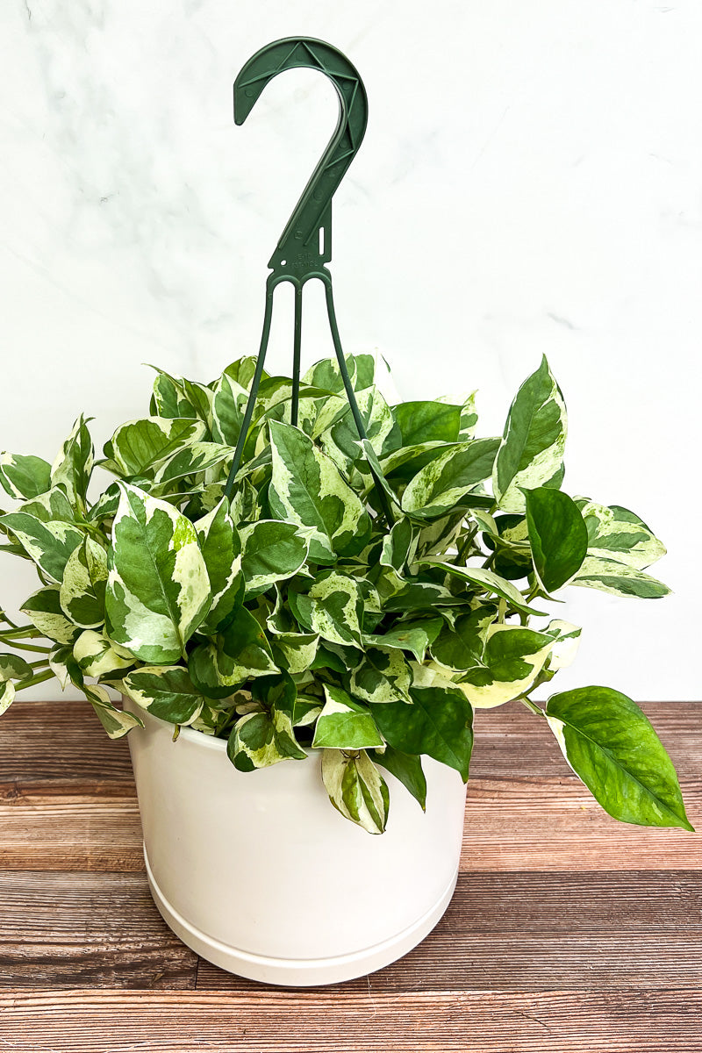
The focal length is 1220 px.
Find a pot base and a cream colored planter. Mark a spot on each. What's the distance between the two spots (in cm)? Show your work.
Pot base: pixel (298, 965), depth ≈ 60.7 cm
Cream colored planter: pixel (290, 863), depth ≈ 56.9 cm
Gap in the image plane ≈ 6.2 cm
Depth gap = 60.7 - 56.9 = 3.8 cm
Distance = √(gap in the image plane² + depth gap²) = √(6.2² + 3.8²) = 7.3 cm
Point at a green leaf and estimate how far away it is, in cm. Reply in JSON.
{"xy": [154, 578], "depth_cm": 51.0}
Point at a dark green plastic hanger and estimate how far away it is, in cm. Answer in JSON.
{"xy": [309, 210], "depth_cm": 52.6}
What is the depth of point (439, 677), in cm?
54.4
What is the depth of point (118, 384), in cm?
77.0
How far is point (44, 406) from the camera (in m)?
0.778
